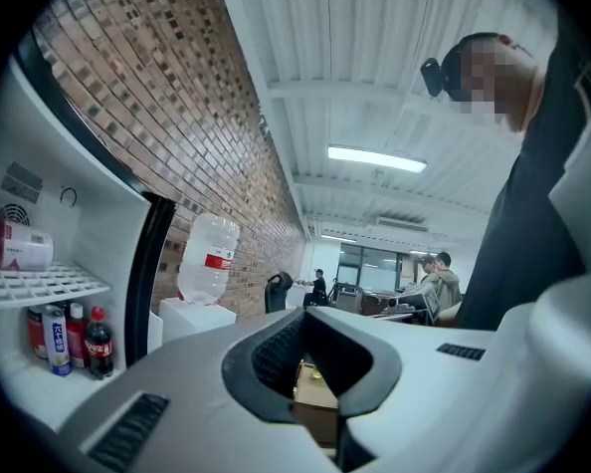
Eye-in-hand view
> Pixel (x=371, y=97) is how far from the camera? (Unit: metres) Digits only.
1.0
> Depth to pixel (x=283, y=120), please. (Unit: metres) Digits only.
1.6
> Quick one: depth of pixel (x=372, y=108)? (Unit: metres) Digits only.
1.2
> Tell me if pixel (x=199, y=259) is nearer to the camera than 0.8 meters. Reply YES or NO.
YES
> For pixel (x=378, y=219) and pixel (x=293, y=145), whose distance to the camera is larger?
pixel (x=378, y=219)
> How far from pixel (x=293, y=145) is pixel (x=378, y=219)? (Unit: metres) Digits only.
2.6
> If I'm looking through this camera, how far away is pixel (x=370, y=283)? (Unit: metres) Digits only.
4.3
